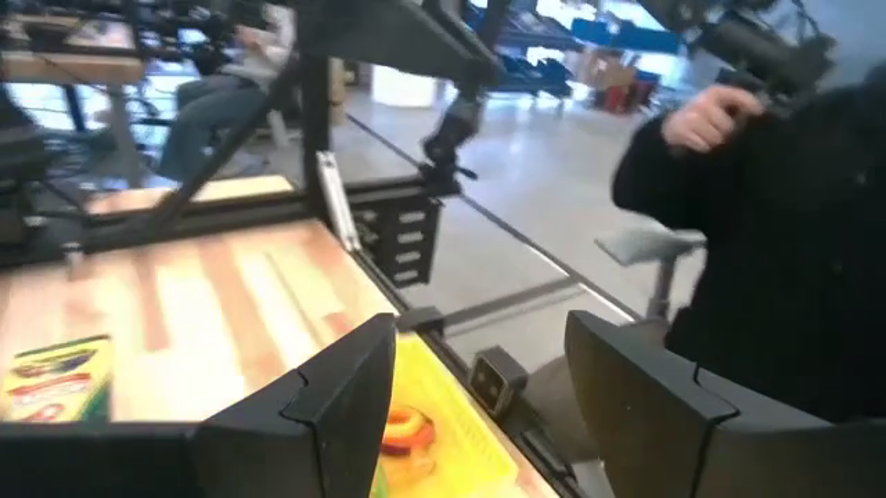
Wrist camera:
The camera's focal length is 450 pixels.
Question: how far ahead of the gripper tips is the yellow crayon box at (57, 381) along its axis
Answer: Approx. 221 mm

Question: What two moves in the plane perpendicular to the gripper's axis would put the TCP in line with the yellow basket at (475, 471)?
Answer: 12 mm right / 221 mm down

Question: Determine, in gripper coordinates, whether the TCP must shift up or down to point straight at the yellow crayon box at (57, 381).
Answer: Down

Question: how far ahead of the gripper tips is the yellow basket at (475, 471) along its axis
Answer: Approx. 171 mm

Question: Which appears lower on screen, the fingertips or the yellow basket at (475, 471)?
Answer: The yellow basket at (475, 471)

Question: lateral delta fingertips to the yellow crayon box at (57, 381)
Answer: 343 mm left

